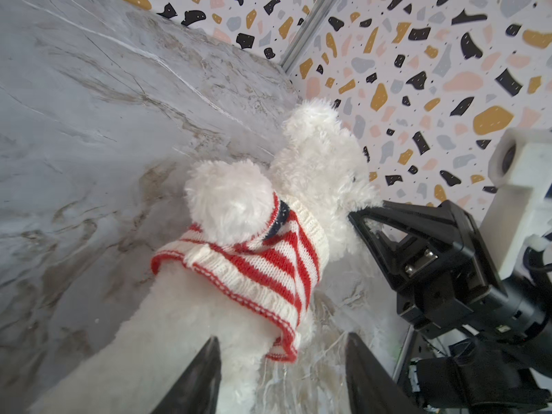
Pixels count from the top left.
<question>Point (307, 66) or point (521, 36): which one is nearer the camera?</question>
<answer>point (521, 36)</answer>
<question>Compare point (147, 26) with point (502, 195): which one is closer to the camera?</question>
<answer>point (502, 195)</answer>
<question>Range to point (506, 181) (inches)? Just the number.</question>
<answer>5.6</answer>
